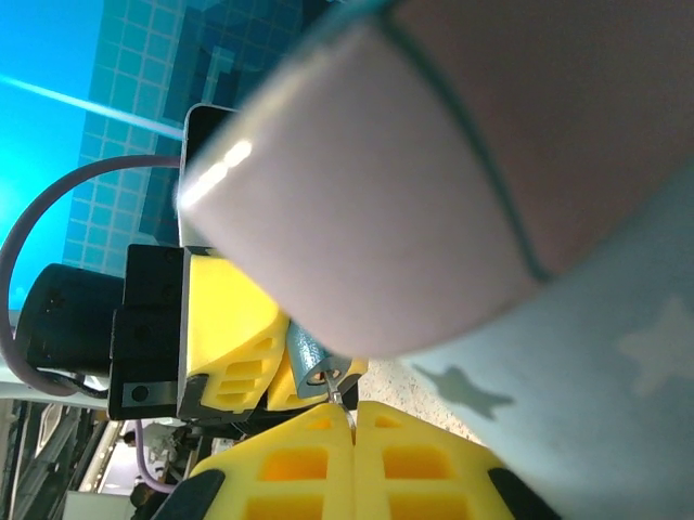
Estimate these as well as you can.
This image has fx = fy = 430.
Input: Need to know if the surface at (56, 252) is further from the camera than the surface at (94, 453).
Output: No.
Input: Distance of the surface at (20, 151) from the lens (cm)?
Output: About 66.5 centimetres.
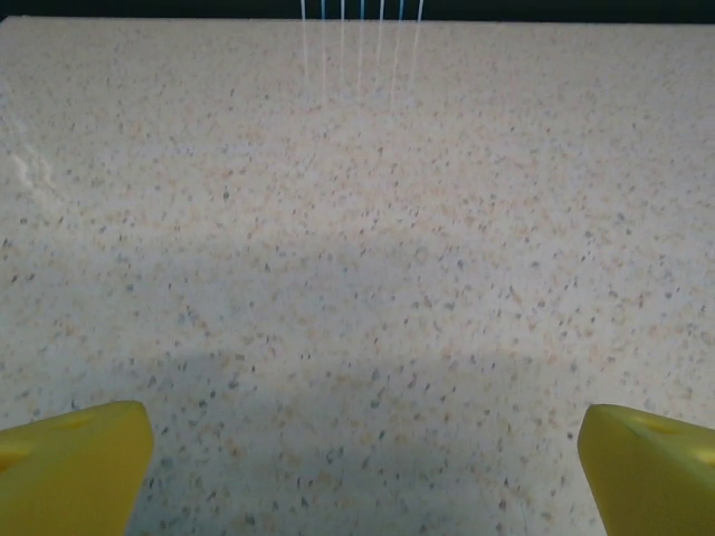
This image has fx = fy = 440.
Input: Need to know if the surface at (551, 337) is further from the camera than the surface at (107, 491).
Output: Yes.
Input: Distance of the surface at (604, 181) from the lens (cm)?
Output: About 25.1 centimetres.
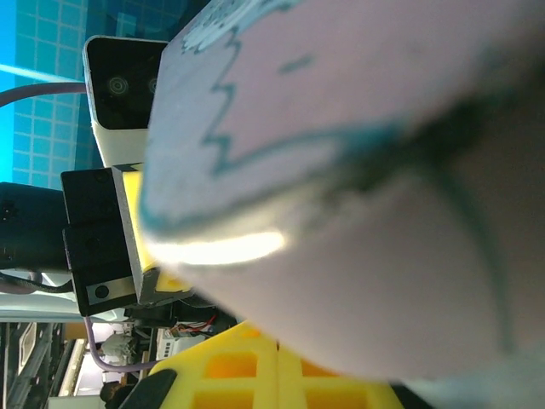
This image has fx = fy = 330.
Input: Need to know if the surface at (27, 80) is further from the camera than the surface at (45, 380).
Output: No.
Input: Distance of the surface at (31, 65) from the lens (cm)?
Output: About 62.8 centimetres.
